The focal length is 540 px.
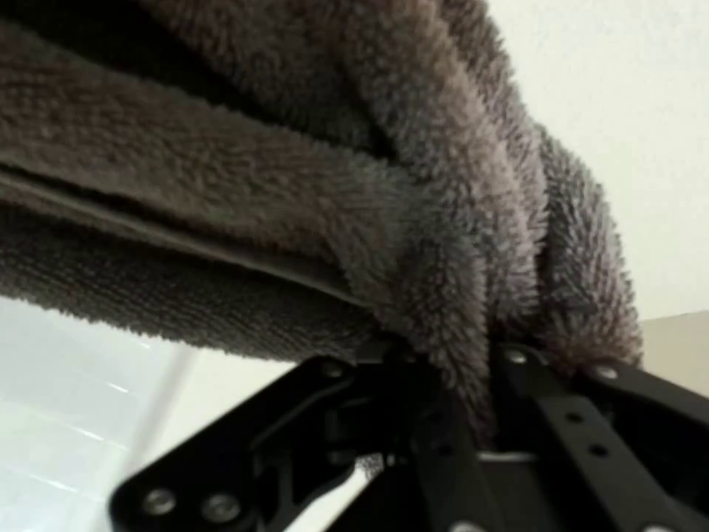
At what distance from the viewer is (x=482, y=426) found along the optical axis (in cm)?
12.4

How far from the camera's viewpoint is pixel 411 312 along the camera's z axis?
0.126 metres

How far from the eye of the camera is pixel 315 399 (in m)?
0.109

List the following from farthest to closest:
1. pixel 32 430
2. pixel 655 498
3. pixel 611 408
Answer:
pixel 32 430, pixel 611 408, pixel 655 498

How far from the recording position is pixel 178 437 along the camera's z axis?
119.8cm

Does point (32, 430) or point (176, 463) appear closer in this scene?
point (176, 463)

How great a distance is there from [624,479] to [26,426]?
123.7 cm

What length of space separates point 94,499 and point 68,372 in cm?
26.3

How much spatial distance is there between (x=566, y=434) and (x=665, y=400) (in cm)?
3.2

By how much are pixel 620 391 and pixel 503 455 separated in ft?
0.113

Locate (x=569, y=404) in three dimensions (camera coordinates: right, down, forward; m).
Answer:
(0.040, 0.026, 0.102)

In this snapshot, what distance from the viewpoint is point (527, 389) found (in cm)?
11.1

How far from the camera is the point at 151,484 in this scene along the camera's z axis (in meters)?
0.084

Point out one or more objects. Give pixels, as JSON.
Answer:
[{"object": "grey towel", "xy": [197, 162]}]

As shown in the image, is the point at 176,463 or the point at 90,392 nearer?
the point at 176,463

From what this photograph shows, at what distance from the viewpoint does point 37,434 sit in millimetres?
1070

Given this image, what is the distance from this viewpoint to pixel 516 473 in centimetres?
9.3

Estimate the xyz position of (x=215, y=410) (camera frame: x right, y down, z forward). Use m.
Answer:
(-0.322, 0.334, 1.243)
